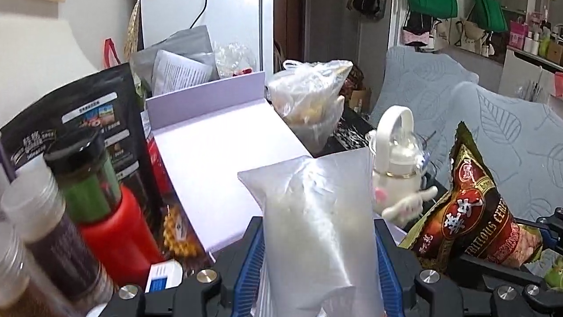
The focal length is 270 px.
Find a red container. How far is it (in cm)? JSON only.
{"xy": [123, 244], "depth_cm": 21.7}
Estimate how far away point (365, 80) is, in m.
2.51
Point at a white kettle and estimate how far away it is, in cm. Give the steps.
Position in the image: (398, 154)
Endpoints: (391, 106), (400, 200)
Size in the image = √((400 - 391)² + (200 - 106)²) = 94 px
True size ≈ 12.8 cm
Depth = focal length · true size / size in the image = 270 · 12.8 / 94 = 36.8 cm
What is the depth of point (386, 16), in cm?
188.8
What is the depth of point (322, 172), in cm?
10.9
